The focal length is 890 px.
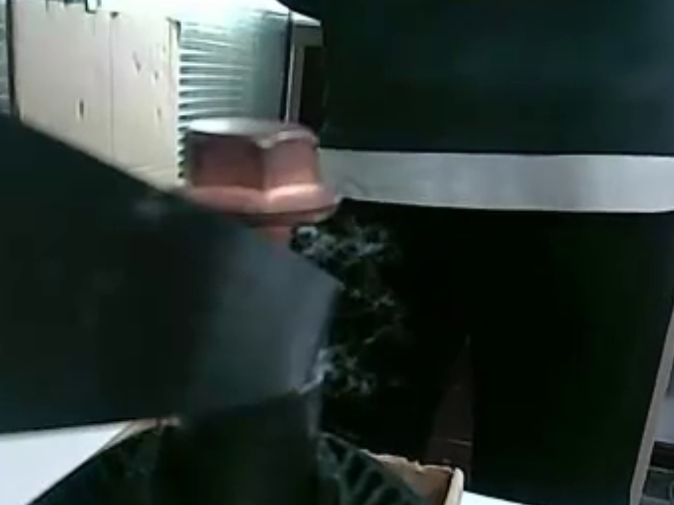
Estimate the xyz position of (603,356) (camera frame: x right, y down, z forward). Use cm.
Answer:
(27.9, 11.1, 96.0)

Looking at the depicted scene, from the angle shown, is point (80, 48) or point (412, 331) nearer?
point (412, 331)

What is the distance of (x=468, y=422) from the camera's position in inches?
51.61

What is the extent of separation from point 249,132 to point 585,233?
2.751 feet

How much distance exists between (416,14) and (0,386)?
0.820 m

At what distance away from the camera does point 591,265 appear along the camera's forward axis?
92.3 centimetres

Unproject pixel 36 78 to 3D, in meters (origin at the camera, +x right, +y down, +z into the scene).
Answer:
(-0.404, -0.234, 1.206)

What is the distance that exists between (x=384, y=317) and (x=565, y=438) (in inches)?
9.30

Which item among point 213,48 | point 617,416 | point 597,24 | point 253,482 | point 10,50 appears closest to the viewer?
point 253,482

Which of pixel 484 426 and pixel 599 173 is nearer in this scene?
pixel 599 173

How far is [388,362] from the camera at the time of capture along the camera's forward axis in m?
1.014

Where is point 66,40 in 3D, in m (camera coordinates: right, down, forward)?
(-0.380, -0.297, 1.265)

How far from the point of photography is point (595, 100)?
841 millimetres

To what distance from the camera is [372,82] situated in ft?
2.911

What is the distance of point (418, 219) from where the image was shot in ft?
3.058

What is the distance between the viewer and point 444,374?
1.074 metres

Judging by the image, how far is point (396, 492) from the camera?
0.119 m

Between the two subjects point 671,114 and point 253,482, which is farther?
point 671,114

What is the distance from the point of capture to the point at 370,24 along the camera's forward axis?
0.873 meters

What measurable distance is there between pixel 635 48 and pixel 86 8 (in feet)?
2.612

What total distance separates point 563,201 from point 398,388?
0.301 metres

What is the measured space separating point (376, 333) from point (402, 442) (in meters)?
0.173

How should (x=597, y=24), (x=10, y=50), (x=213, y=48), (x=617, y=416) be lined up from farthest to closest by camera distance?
1. (x=213, y=48)
2. (x=10, y=50)
3. (x=617, y=416)
4. (x=597, y=24)
